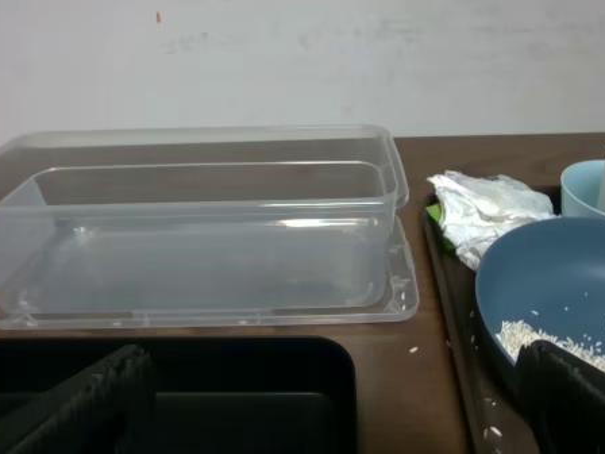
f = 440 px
Operator: Checking: how far is the bowl located at (582, 174) from my camera right now?
A) 76.6cm
B) 41.1cm
Robot: B) 41.1cm
Operator: Relative to my gripper, is the bowl located at (582, 174) on the left or the right?
A) right
B) left
Robot: A) right
Operator: I want to know the distance between the gripper fingertips and the black tray located at (255, 392).
A) 39.9cm
B) 19.8cm
Robot: B) 19.8cm
